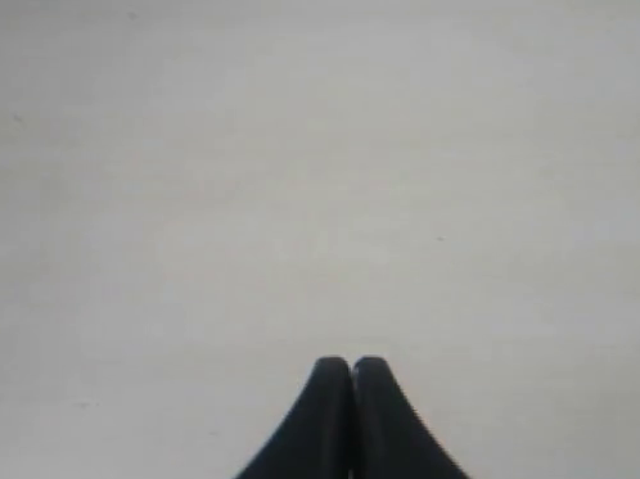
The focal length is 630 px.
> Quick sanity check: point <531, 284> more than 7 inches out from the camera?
yes
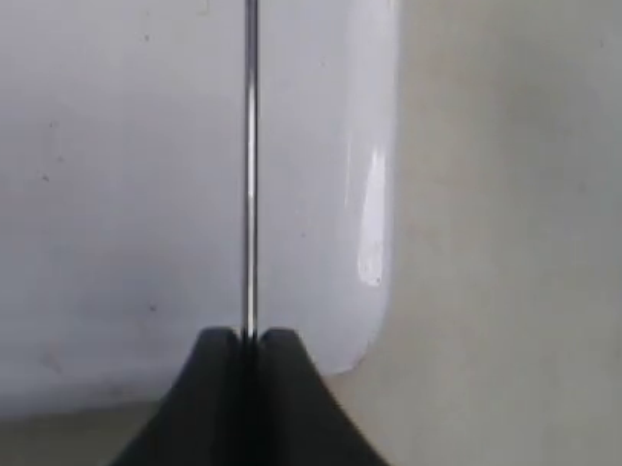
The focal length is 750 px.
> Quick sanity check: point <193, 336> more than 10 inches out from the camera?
no
